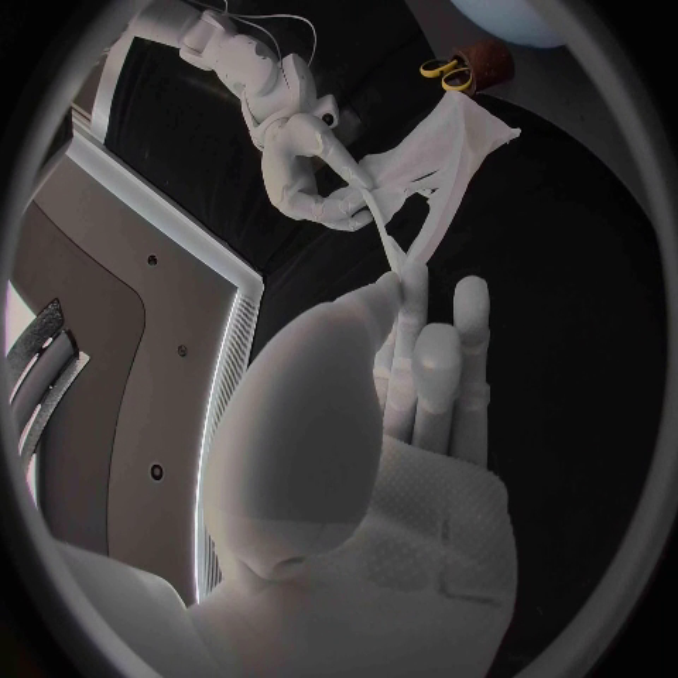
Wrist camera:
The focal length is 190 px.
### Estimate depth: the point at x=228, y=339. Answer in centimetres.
119.9 cm

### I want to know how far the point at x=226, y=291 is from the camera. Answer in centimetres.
127.4 cm

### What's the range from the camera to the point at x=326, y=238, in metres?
1.081 m

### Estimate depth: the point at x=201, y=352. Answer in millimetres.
1030 mm

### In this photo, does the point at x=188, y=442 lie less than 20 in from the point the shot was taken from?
no

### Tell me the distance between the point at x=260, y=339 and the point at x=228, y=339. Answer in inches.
9.3 in

